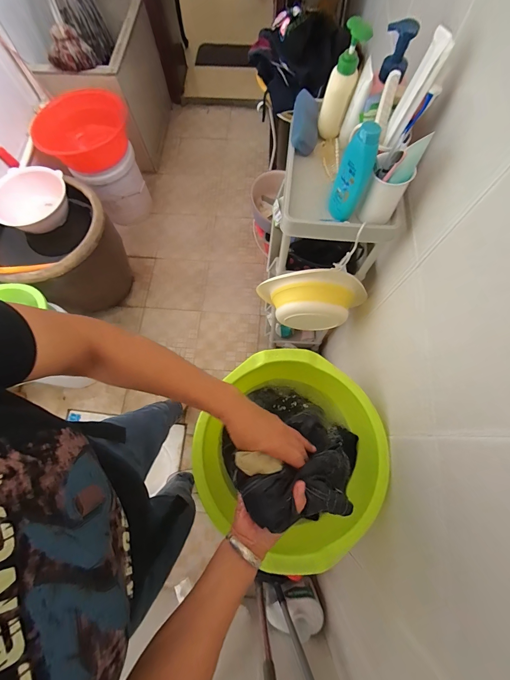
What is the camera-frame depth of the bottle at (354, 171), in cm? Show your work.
Opposite edges: (371, 120), (338, 221)
Physical size parallel to the image plane ≈ 18.1 cm
Size in pixels = √((371 − 338)² + (221 − 120)²) = 106 px
Focal length ≈ 280 px
Depth = focal length × physical size ÷ size in pixels = 280 × 18.1 ÷ 106 = 47.8 cm
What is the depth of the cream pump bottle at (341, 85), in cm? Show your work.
Opposite edges: (362, 18), (323, 140)
Physical size parallel to the image plane ≈ 23.7 cm
Size in pixels = √((362 − 323)² + (140 − 18)²) = 128 px
Depth = focal length × physical size ÷ size in pixels = 280 × 23.7 ÷ 128 = 51.8 cm
